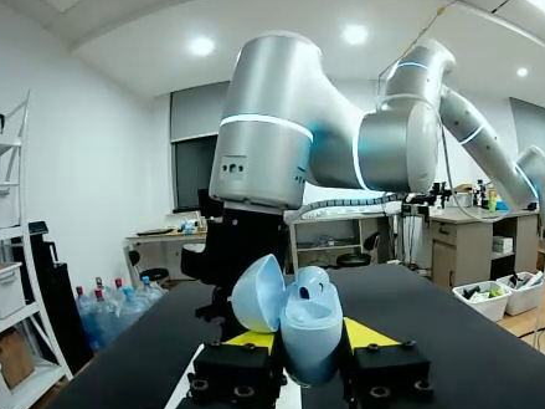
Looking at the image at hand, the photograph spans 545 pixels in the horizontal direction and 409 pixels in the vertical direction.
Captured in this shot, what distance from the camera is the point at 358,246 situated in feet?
8.386

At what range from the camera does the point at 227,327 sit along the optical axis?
0.779ft

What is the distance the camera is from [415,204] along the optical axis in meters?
2.019

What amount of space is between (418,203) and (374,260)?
0.826 m

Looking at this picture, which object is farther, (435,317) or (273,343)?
(435,317)

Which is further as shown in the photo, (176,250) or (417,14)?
(176,250)

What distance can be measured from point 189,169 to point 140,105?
3.564ft

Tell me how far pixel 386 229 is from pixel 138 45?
3.095m

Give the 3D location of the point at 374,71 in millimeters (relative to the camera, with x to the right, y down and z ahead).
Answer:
(1181, -1658, 2735)

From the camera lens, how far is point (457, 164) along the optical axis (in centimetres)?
263.1

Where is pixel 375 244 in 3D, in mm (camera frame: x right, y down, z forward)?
(821, 316, 1963)

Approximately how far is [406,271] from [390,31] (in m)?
2.309

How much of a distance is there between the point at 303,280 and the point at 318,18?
235.0cm

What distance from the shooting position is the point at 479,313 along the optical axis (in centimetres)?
31.9

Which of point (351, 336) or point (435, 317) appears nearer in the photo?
point (351, 336)

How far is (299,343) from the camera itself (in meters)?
0.103

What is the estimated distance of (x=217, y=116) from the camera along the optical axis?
3.091 metres

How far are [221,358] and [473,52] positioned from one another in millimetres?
3154

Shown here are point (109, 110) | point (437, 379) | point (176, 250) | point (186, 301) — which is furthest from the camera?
point (176, 250)

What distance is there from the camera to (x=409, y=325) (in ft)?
1.173

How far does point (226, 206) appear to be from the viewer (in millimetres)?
252

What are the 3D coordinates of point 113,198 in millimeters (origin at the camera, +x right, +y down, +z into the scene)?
(-1642, -89, 2332)

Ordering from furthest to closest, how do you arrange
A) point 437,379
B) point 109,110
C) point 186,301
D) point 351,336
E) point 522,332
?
point 109,110 > point 522,332 > point 186,301 > point 437,379 > point 351,336
